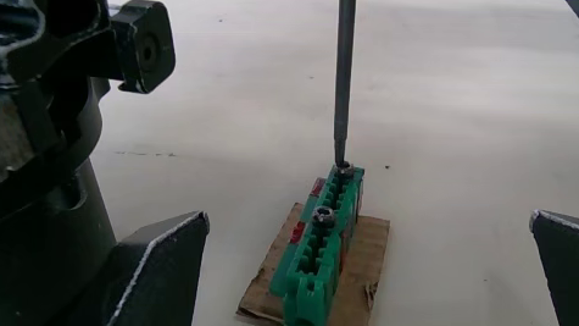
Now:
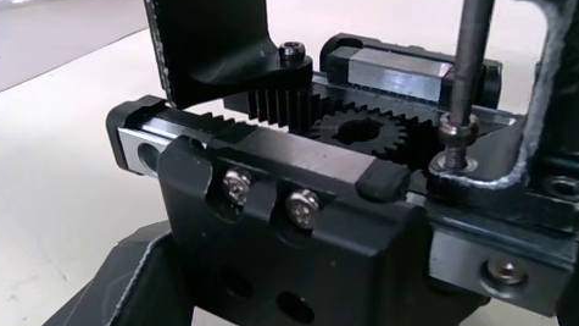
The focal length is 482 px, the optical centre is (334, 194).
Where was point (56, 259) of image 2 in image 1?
out of view
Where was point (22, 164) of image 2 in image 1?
out of view
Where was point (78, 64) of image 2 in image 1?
out of view
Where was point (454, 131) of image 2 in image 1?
out of view
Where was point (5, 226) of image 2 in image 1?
out of view
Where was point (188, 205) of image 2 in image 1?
out of view
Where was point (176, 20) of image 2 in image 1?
out of view
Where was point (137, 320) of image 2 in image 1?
on the gripper
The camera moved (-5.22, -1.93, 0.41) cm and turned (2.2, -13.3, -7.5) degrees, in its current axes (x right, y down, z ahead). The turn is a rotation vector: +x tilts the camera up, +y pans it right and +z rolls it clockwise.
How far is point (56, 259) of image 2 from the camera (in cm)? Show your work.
Match in image 1: out of view, so can't triangulate
Estimated depth ≈ 14.5 cm
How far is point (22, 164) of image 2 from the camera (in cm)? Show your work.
Match in image 1: out of view, so can't triangulate
Estimated depth ≈ 18.8 cm
